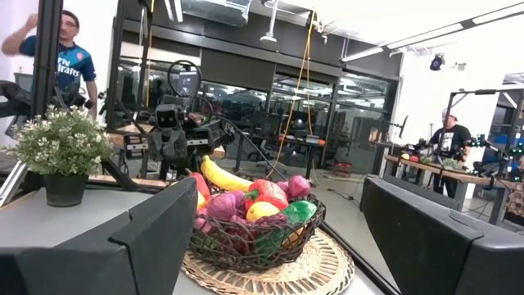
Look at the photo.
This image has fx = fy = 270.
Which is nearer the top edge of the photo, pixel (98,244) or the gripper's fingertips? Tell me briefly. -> The gripper's fingertips are nearer the top of the photo than pixel (98,244).
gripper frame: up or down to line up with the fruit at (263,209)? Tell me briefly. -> Go down.
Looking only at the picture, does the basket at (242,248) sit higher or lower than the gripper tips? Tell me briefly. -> The basket at (242,248) is lower in the picture.
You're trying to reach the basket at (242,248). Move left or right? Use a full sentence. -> To center on the basket at (242,248), the arm must translate left.
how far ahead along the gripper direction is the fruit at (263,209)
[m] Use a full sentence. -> The fruit at (263,209) lies ahead of the gripper tips, along the gripper axis, by 0.293 m.
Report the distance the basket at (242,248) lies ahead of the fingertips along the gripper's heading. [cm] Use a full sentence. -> Counting only the direction the gripper points, the basket at (242,248) is ahead of the jaw tips by 22.5 cm.
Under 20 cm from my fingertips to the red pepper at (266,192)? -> No.
